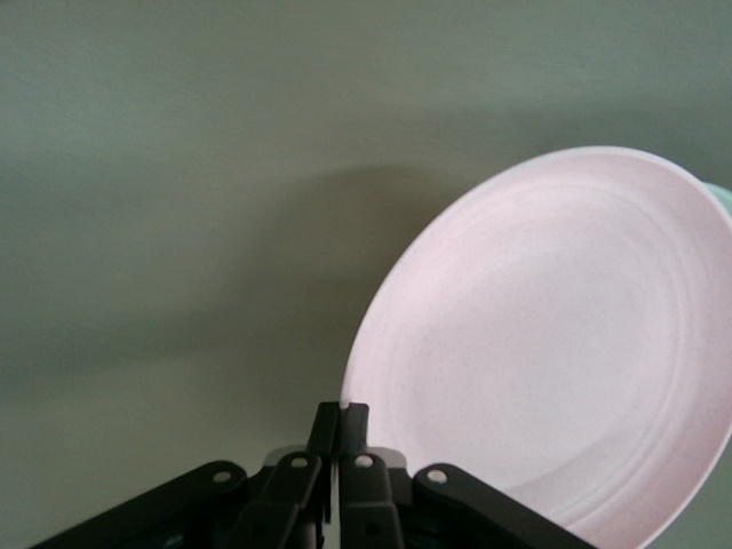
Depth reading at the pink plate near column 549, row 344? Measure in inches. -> about 8.3 in
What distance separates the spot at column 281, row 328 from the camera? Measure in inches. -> about 11.5 in
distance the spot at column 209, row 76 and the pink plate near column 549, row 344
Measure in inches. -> about 8.8 in
